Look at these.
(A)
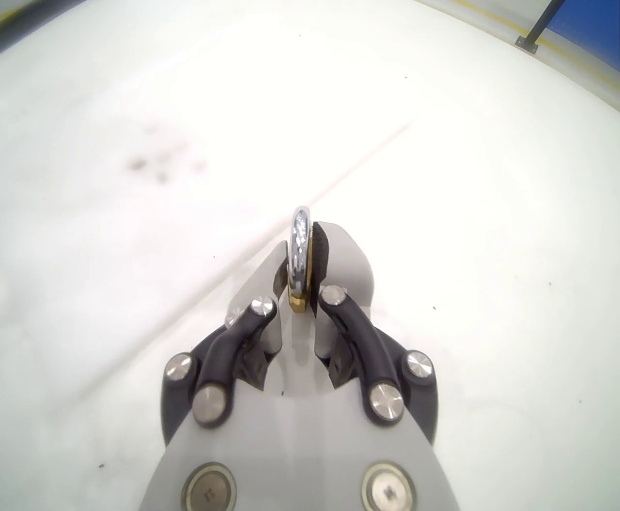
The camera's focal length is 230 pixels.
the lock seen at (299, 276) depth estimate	9 cm.
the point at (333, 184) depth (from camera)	17 cm.
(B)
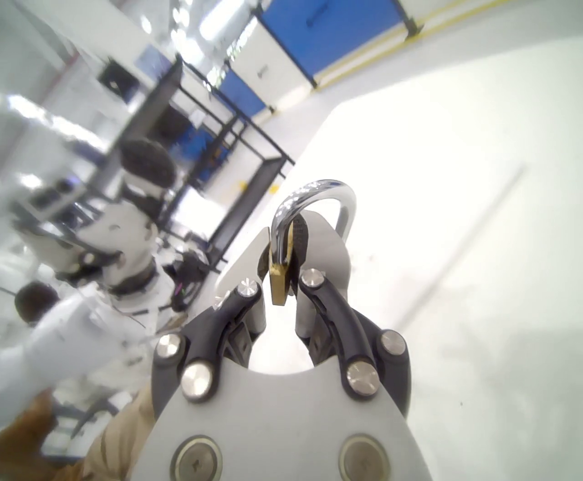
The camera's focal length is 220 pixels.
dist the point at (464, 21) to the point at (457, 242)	205 cm.
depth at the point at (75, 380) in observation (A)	12 cm.
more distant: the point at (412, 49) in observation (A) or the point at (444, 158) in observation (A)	The point at (412, 49) in observation (A).
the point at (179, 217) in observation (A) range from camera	16 cm.
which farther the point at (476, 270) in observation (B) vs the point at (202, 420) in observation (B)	The point at (476, 270) in observation (B).
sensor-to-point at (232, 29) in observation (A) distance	24 cm.
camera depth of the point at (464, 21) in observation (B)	128 cm.
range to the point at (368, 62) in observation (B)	206 cm.
